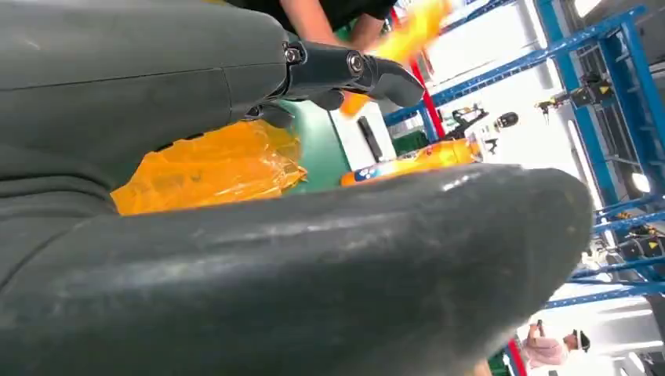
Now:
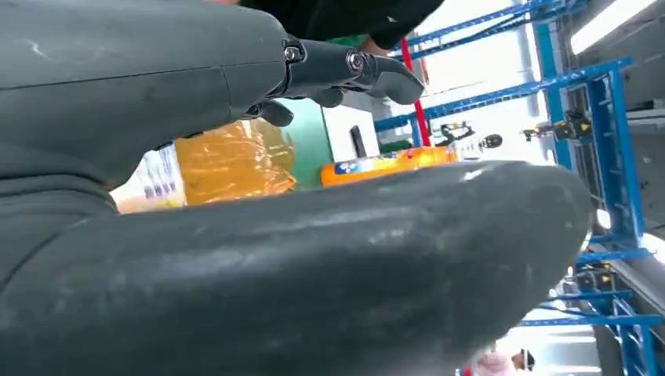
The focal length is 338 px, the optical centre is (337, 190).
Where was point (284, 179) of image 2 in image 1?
[293, 170]
